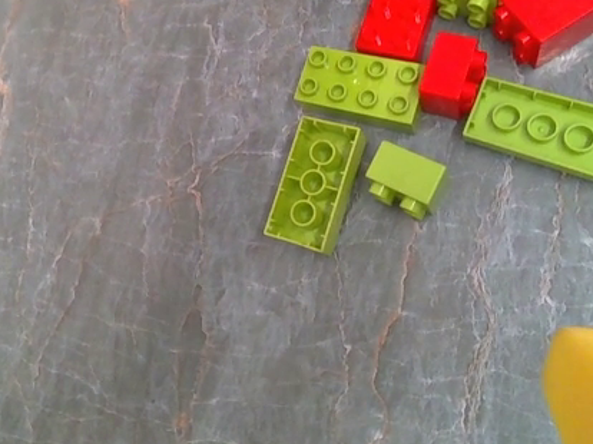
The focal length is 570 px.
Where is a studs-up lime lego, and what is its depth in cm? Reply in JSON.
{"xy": [364, 88], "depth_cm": 28.3}
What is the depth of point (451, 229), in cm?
27.1
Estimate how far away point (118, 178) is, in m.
0.350
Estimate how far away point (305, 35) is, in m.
0.329
